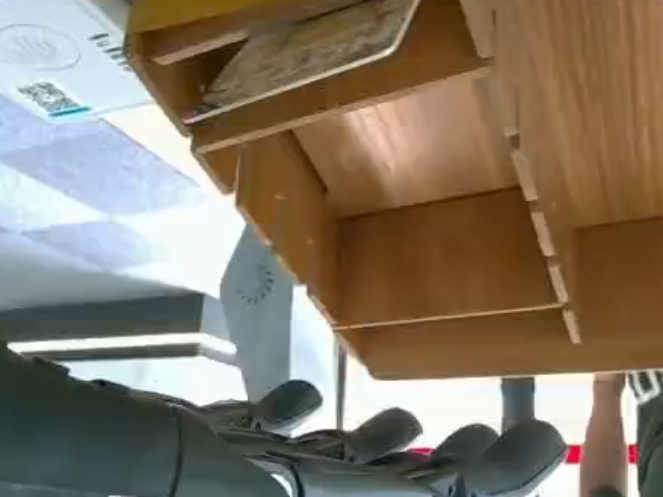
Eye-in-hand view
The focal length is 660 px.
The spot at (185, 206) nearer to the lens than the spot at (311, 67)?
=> Nope.
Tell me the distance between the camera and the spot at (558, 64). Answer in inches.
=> 8.5 inches.
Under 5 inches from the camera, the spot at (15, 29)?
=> Nope.
